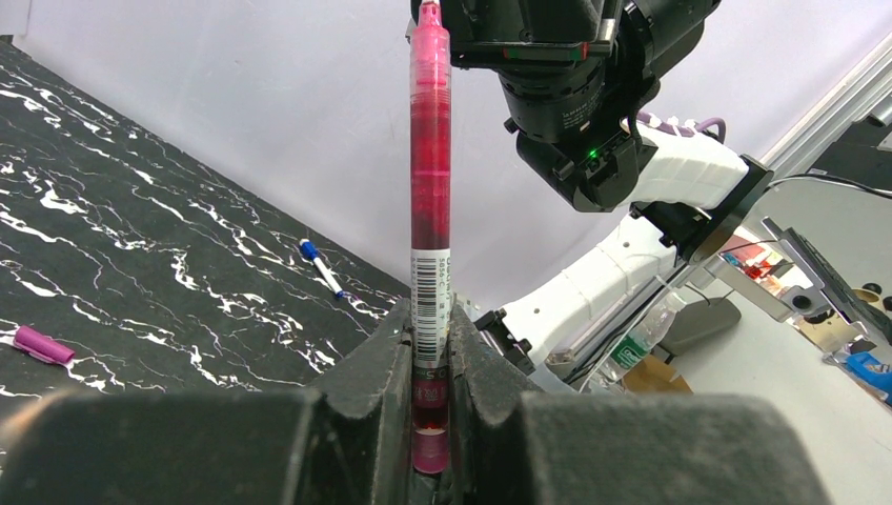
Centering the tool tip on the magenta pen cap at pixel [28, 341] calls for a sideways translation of 0.312 m to the left.
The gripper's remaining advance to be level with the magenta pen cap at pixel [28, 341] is 0.088 m.
